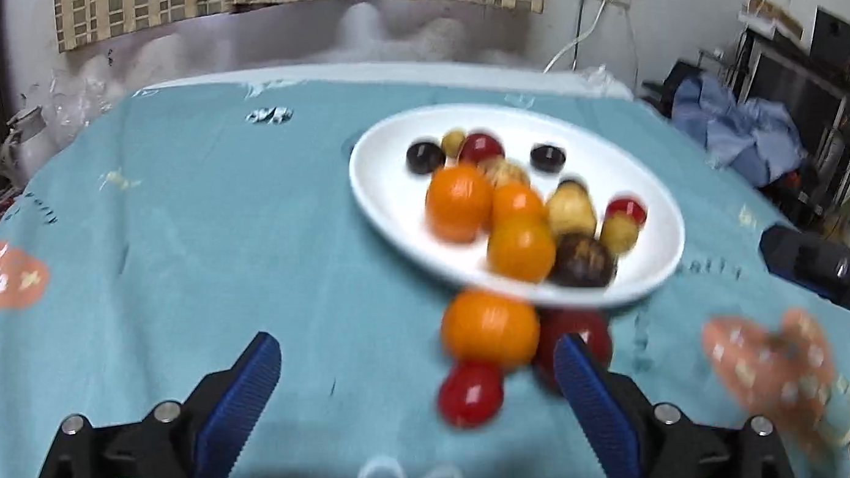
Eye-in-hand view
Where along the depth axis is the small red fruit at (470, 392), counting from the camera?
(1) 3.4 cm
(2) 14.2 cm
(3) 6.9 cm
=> 2
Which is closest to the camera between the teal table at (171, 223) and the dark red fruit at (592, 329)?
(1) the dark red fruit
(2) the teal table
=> 1
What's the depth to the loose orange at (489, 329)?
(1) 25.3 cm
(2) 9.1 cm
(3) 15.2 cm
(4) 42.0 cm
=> 3
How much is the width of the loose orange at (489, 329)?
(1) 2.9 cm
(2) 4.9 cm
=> 1
